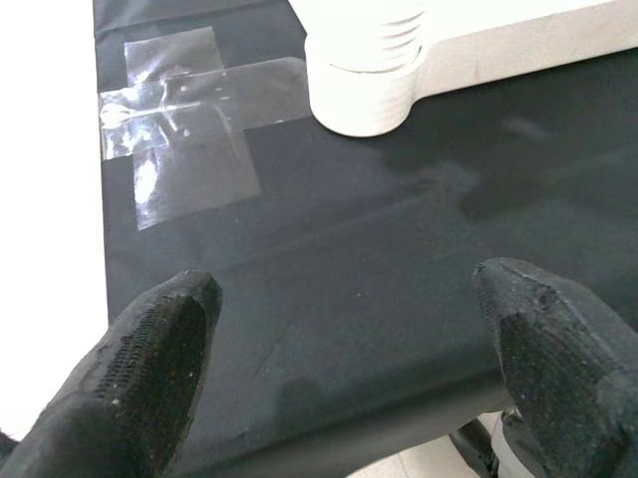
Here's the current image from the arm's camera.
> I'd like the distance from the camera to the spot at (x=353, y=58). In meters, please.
0.166 meters
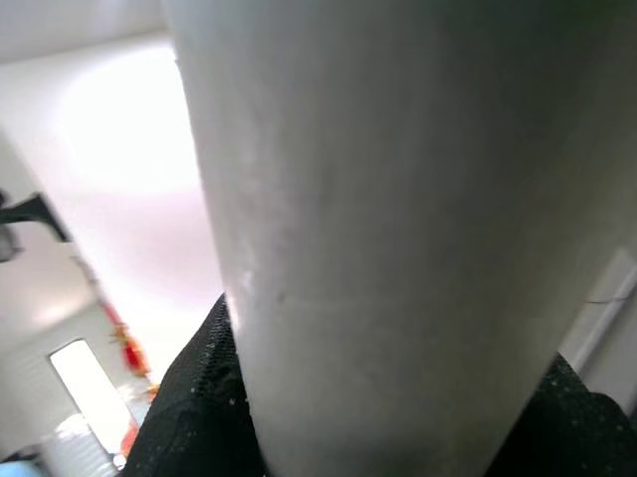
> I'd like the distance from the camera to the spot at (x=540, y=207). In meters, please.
0.045 meters
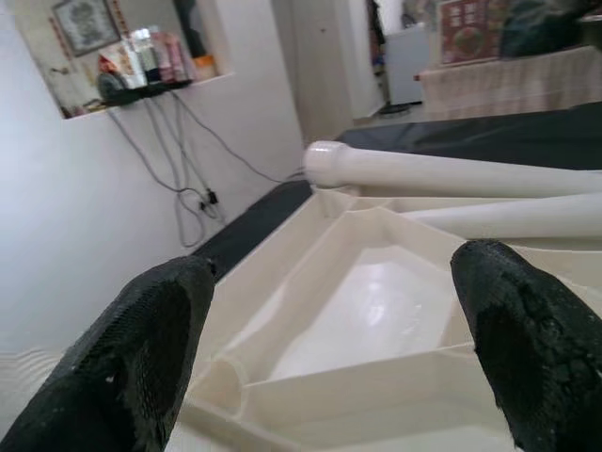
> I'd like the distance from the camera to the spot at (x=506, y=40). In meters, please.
1.016 meters
